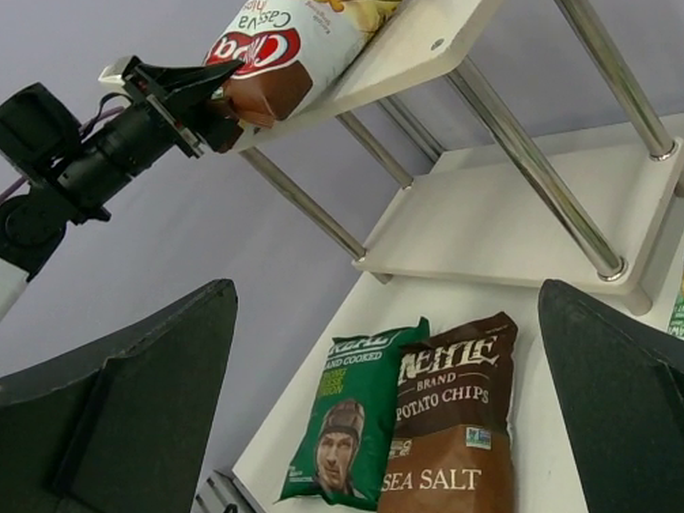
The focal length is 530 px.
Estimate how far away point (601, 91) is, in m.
0.760
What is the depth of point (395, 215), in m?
0.912
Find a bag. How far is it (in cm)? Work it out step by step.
Location: (339, 461)
Edges: (327, 503), (379, 333)
Size in the image = sqrt((379 - 327)^2 + (503 - 333)^2) = 178 px
True size: about 21.2 cm
Depth = focal length * true size / size in the image = 530 * 21.2 / 178 = 63.1 cm
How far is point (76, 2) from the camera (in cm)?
76.9
